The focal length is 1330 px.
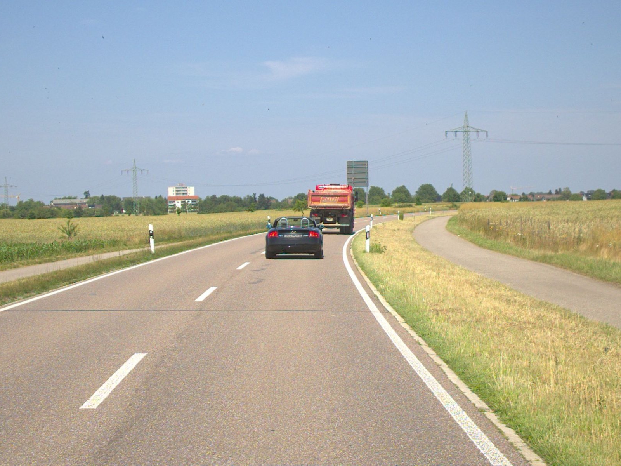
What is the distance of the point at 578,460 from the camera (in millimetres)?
8104

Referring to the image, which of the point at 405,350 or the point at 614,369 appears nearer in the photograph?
the point at 614,369

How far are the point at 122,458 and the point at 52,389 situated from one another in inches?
129

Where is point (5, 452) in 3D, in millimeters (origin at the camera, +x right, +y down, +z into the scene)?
(-1913, 1369, 8309)

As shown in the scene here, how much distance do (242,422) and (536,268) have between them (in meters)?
30.7

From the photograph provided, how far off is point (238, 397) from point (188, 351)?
3.39 metres

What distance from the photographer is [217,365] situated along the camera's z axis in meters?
13.0

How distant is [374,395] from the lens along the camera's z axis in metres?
11.1

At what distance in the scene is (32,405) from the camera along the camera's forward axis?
10.3m

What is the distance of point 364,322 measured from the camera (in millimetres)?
18255

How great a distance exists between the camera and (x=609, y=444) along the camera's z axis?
334 inches

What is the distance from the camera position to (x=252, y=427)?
9385 mm

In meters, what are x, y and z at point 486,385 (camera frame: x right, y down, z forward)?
(1.55, 1.33, 11.70)

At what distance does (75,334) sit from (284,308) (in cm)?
490

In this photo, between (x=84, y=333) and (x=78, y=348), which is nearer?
(x=78, y=348)

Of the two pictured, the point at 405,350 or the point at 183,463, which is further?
the point at 405,350

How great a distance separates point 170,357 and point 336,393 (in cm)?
309

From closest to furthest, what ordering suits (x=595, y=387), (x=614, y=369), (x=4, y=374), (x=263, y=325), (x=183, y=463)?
(x=183, y=463)
(x=595, y=387)
(x=4, y=374)
(x=614, y=369)
(x=263, y=325)

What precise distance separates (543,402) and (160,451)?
3389 millimetres

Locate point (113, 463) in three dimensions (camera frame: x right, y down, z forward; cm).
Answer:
(-120, 139, 806)

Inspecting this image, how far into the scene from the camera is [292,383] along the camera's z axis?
38.8 ft

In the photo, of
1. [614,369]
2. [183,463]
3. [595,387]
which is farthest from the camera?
[614,369]

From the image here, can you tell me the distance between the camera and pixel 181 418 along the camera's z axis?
974cm
